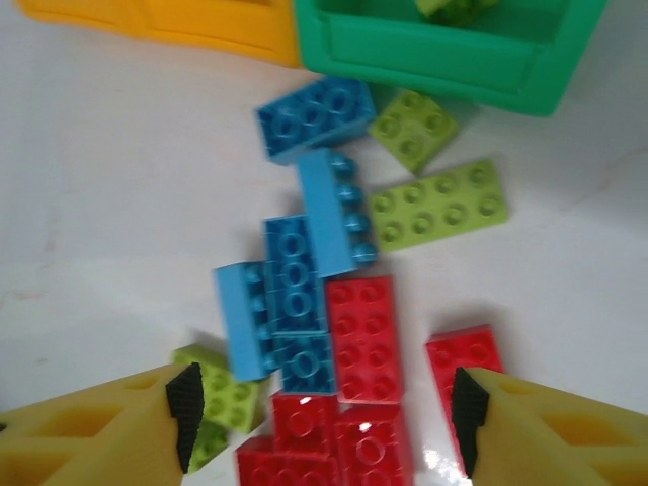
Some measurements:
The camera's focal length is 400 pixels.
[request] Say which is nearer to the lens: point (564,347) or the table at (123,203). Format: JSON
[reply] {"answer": "point (564,347)"}
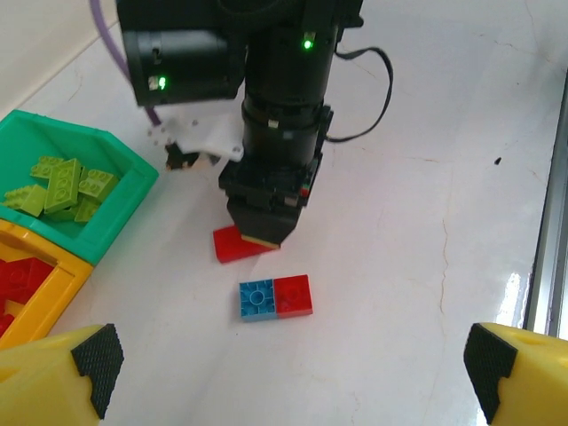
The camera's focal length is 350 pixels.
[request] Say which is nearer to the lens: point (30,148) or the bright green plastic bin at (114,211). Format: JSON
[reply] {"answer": "bright green plastic bin at (114,211)"}
